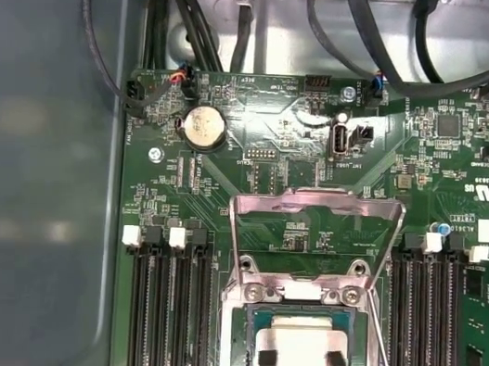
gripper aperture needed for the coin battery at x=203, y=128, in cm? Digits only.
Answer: 2.1
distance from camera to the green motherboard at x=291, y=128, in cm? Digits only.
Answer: 18.4
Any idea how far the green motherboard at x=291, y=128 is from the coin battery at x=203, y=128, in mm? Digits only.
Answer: 43
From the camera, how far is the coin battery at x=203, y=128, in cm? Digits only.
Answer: 17.7
